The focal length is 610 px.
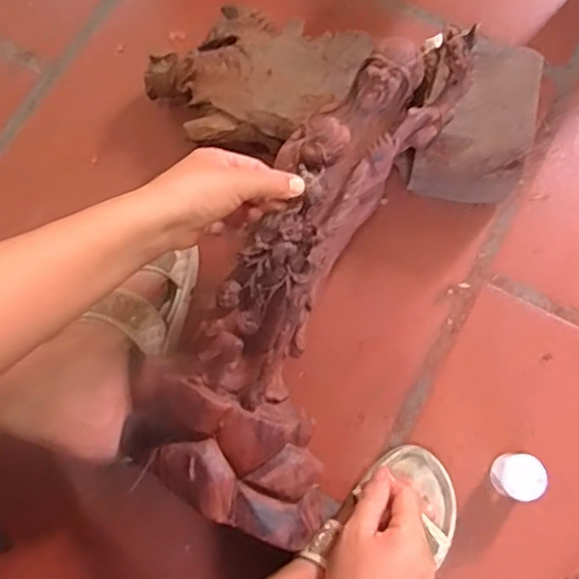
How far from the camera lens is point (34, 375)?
1.571 feet

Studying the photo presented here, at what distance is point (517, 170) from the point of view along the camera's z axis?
52.4 cm

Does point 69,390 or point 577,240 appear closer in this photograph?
point 69,390

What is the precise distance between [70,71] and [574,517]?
690mm

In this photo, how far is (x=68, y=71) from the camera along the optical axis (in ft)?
2.273

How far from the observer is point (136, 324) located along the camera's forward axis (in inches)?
21.00

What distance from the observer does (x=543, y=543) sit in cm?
52.9

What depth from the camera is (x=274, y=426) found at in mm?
473

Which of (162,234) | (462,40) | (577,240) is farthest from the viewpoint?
(577,240)

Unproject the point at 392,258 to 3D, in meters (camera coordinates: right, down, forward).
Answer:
(0.104, -0.032, 0.602)

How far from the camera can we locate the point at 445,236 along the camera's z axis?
23.74 inches

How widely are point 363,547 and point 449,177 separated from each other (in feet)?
1.051

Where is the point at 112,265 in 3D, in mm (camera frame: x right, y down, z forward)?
(-112, -16, 394)

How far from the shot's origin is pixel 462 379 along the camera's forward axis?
1.877 feet

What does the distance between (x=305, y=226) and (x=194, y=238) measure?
8.8cm

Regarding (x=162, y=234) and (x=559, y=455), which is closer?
(x=162, y=234)

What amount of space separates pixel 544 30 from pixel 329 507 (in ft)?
1.813

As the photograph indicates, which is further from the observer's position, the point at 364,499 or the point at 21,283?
the point at 364,499

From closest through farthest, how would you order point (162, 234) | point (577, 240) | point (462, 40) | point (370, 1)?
point (162, 234), point (462, 40), point (577, 240), point (370, 1)

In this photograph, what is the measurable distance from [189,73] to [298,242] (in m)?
0.244

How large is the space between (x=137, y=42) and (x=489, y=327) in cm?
50.2

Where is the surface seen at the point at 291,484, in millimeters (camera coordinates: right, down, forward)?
(3, 150, 480)

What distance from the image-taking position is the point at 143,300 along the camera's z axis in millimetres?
542
